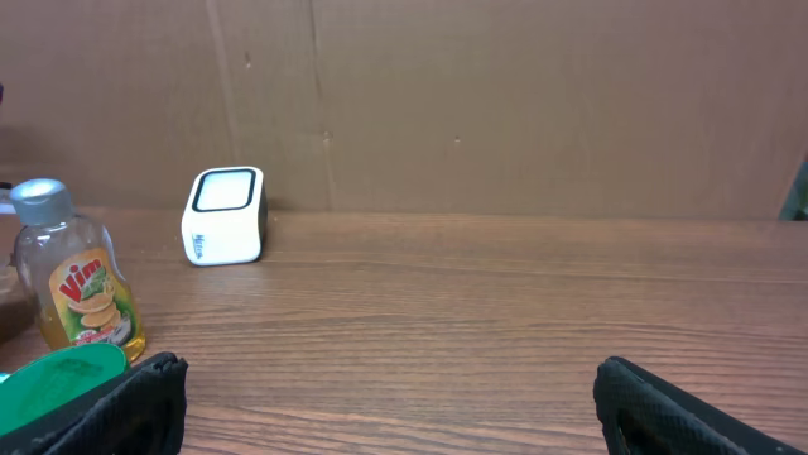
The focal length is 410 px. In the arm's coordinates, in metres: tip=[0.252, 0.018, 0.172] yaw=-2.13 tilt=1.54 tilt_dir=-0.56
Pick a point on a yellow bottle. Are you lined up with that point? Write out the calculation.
Yellow bottle: pixel (73, 283)
Spot straight below the gripper: below the picture
Error right in the picture ≈ -0.248 m
Error up in the picture ≈ 0.182 m
Picture right, in the arm's axes = (cos(yaw), sin(yaw)) = (cos(-2.13), sin(-2.13)) = (-0.531, -0.848)
Picture up, in the arm's axes = (-sin(yaw), cos(yaw)) = (0.848, -0.531)
Move = error right × picture right + error up × picture up = -0.248 × (-0.531, -0.848) + 0.182 × (0.848, -0.531) = (0.286, 0.114) m
Goal = tip + move = (0.252, 0.018) + (0.286, 0.114) = (0.538, 0.132) m
Distance to move = √(0.286² + 0.114²) = 0.308 m
Lined up (within 0.02 m)? 0.308 ≥ 0.02, so no
